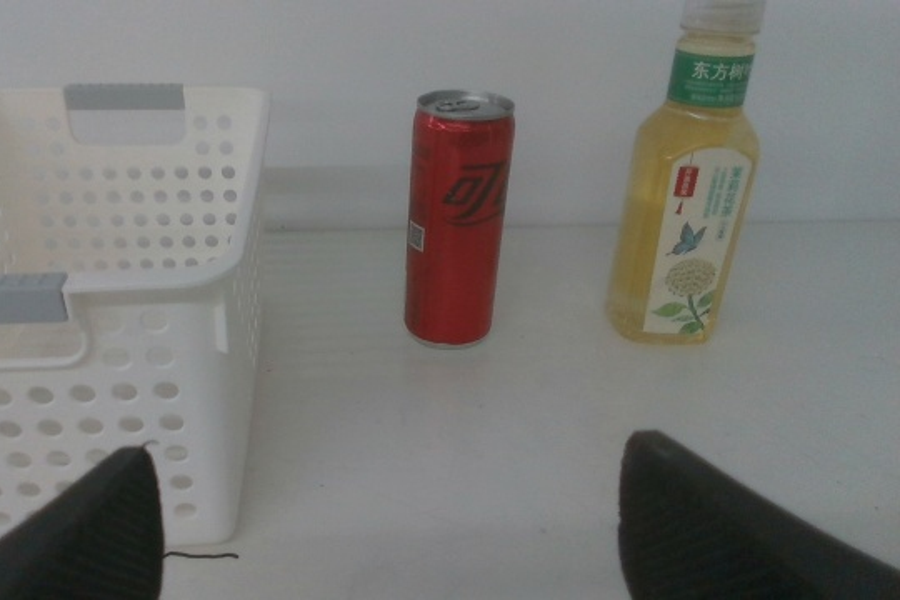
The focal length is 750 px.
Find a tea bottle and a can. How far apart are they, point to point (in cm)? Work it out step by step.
Tea bottle: pixel (684, 199), depth ≈ 42.0 cm
Can: pixel (459, 217), depth ≈ 41.4 cm
Offset across the image ≈ 12.6 cm
Depth offset = 42.0 − 41.4 = 0.6 cm
Total distance = √(offset across the image² + depth offset²) = √(12.6² + 0.6²) = 12.6 cm
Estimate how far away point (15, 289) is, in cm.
23.3
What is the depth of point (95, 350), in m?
0.255
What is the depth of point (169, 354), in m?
0.269
